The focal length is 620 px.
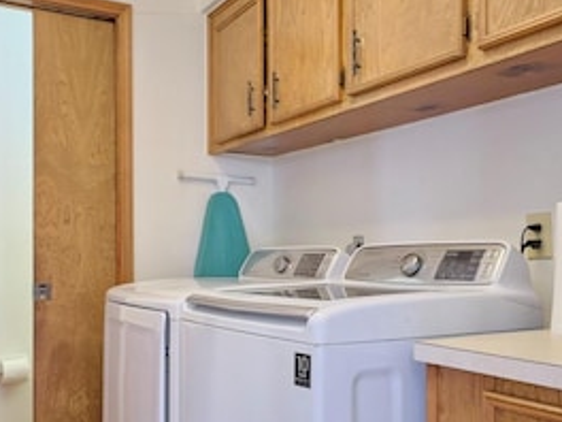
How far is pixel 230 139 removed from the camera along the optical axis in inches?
104

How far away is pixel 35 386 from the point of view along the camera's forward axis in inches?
96.5

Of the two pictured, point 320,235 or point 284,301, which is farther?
point 320,235

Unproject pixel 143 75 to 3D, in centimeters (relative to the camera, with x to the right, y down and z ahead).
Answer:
(-59, -57, 274)

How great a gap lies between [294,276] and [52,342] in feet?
3.54

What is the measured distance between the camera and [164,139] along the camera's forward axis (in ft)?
9.04

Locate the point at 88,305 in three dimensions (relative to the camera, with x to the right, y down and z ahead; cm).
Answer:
(-82, 41, 261)

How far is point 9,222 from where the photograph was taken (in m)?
3.31

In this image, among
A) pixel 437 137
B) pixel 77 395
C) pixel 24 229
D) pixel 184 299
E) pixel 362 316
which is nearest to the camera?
pixel 362 316

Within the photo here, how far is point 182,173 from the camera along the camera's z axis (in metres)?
2.78

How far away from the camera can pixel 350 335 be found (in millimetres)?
1167

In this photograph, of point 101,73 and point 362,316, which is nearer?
point 362,316

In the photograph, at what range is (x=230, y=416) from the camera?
4.56ft

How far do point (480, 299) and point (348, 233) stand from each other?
1.04 meters

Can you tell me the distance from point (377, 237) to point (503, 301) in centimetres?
85

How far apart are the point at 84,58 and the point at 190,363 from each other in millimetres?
1629

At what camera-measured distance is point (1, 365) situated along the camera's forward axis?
124 inches

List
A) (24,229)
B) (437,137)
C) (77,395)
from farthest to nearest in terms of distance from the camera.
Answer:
(24,229)
(77,395)
(437,137)

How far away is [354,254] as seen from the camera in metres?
1.97

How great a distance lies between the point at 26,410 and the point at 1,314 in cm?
53

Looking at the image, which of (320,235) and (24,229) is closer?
(320,235)

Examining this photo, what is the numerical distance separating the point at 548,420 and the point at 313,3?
61.6 inches

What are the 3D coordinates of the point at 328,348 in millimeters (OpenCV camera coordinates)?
(92, 264, 1146)
